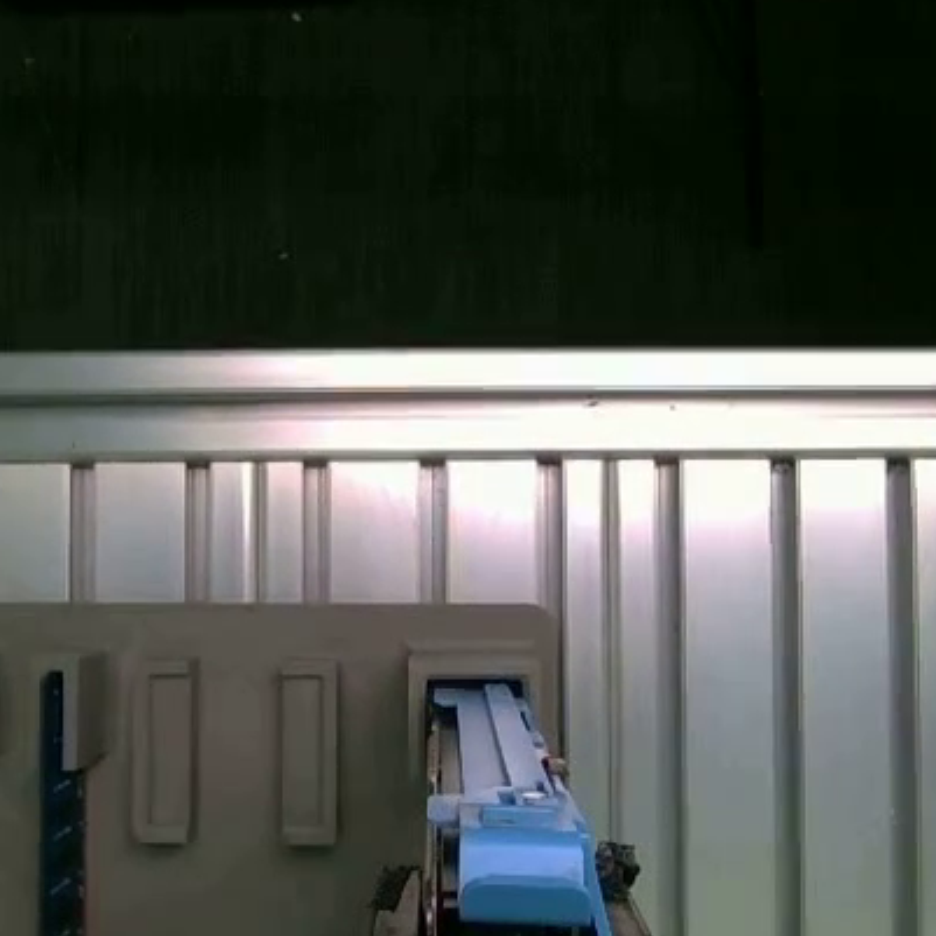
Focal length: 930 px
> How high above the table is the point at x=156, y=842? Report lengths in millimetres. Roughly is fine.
Its height is 16 mm.
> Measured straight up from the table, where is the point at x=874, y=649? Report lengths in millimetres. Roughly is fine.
Its height is 0 mm.
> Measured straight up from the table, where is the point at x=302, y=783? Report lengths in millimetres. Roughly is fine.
Its height is 16 mm.
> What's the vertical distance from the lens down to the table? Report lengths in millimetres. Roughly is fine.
The camera is at 313 mm.
